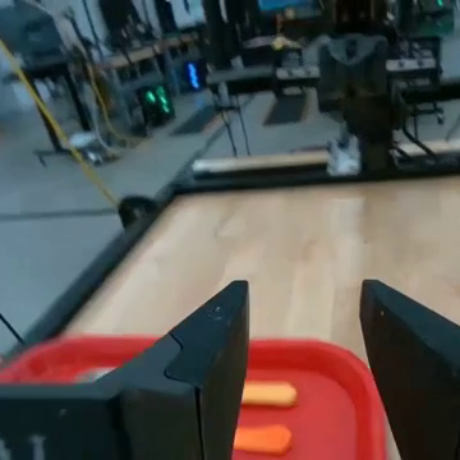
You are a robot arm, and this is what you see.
Prompt: Camera-to-tray at pixel 335,421 range?
Response: approx. 12.9 inches

Prompt: Could you tell me the side and height adjustment to line the gripper up with the tray at pixel 335,421?
Response: right: 1.7 inches; down: 7.7 inches

